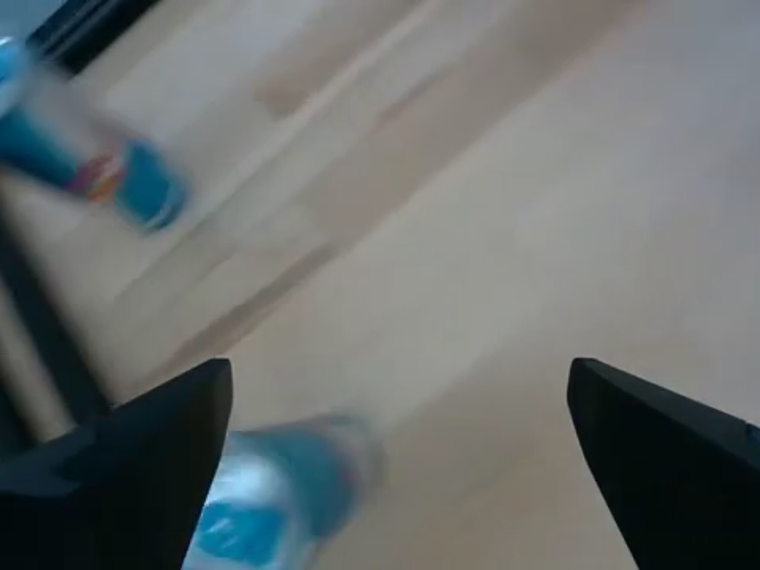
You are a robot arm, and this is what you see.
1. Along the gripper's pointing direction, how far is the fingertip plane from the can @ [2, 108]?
11.7 cm forward.
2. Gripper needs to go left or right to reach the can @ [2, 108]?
I'm going with left.
